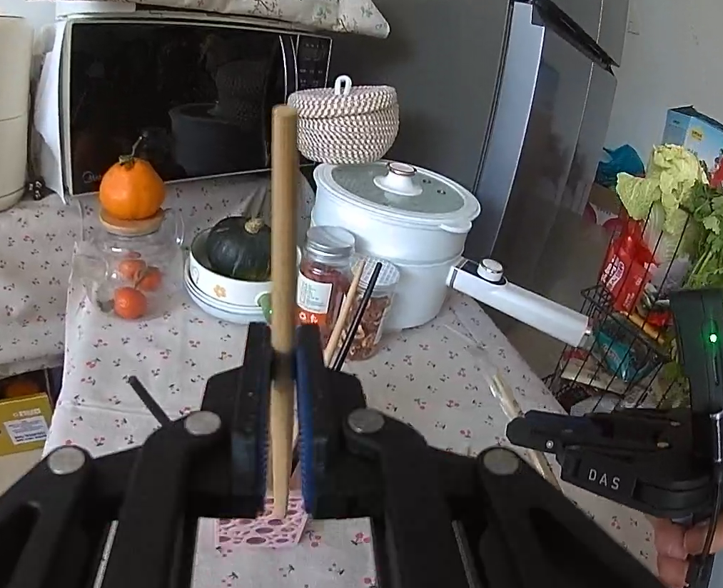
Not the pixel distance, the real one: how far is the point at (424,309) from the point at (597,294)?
About 0.282 m.
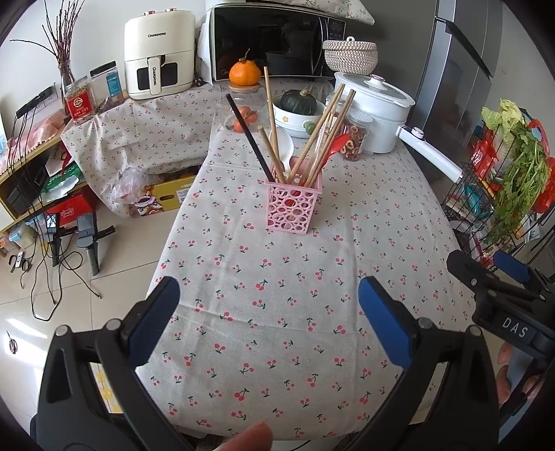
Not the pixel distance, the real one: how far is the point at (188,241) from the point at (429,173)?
About 1.170 m.
